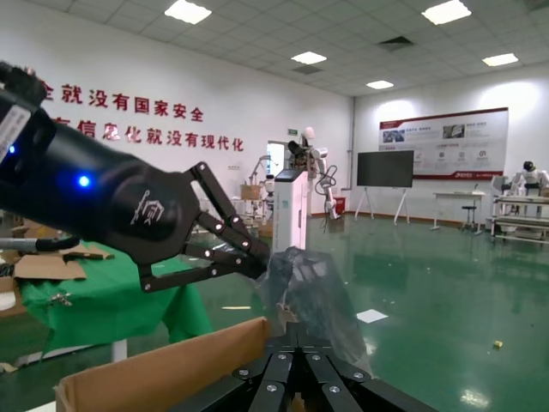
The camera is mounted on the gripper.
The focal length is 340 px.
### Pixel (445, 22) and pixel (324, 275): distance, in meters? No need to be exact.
5.62 m

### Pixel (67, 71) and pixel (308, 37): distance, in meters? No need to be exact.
3.67 m

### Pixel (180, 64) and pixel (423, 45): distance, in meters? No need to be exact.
4.08 m

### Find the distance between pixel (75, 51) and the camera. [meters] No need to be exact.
4.94 m

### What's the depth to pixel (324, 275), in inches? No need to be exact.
10 in

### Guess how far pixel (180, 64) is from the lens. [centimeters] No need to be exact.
587 cm

